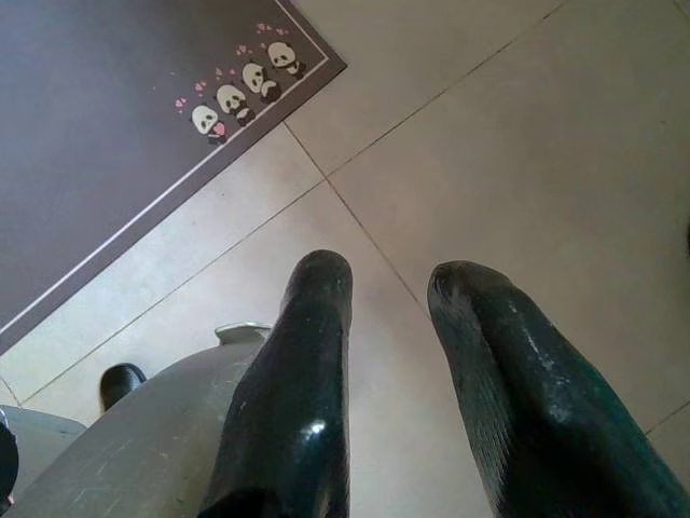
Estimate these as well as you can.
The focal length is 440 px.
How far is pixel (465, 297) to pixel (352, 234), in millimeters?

571 mm or so.

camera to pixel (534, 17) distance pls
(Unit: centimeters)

67.5 cm.

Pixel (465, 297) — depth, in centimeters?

7.7 cm, roughly.

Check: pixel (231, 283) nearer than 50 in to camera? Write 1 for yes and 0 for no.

1

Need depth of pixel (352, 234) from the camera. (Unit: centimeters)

64.7 cm, roughly.

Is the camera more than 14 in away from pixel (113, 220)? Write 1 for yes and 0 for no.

1

